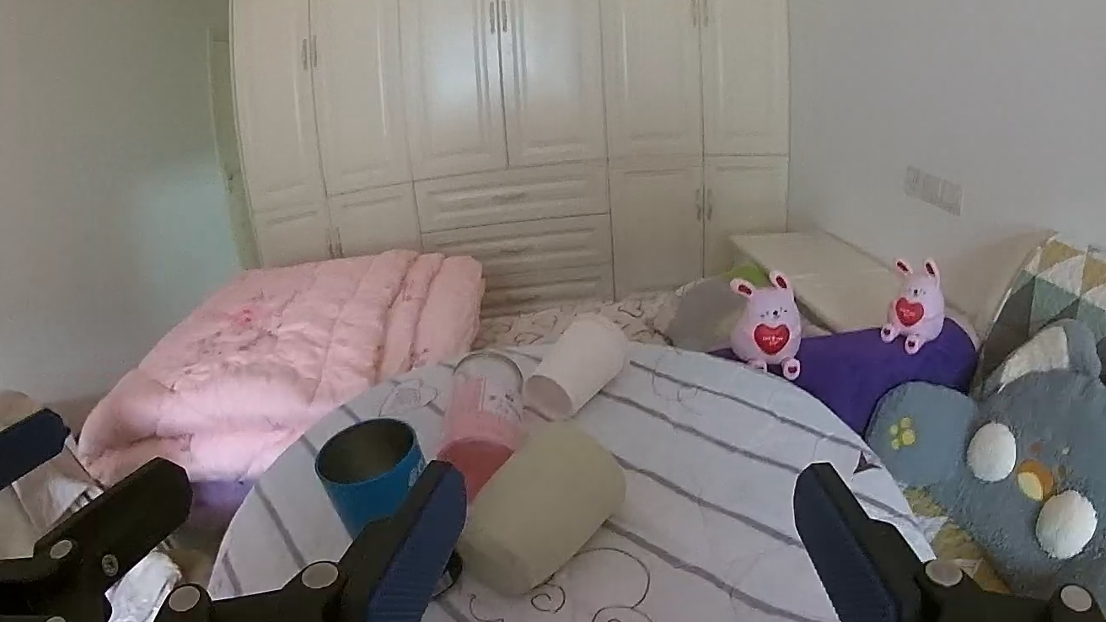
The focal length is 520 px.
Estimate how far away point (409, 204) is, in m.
1.876
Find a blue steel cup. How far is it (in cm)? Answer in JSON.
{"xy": [349, 463], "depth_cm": 27.3}
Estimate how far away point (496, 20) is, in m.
1.642
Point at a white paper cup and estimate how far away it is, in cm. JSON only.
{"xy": [587, 356], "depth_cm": 46.6}
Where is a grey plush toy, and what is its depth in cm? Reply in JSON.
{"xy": [1060, 470], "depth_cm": 49.6}
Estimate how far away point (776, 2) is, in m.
1.740
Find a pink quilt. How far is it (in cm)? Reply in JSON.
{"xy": [283, 345], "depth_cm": 96.3}
